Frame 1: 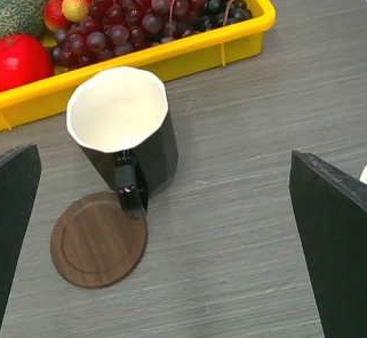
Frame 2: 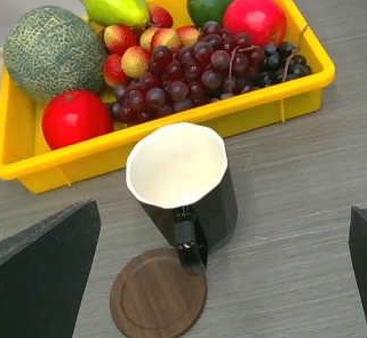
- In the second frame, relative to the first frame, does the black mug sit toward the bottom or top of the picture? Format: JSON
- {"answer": "bottom"}
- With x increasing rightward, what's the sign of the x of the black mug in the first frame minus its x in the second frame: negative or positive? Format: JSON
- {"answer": "negative"}
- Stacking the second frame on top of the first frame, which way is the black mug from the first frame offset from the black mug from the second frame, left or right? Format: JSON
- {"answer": "left"}
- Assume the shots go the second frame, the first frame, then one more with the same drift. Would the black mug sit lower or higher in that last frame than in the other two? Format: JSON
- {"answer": "higher"}
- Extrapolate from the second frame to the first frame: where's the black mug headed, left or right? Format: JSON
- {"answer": "left"}
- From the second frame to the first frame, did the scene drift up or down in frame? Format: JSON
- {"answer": "up"}
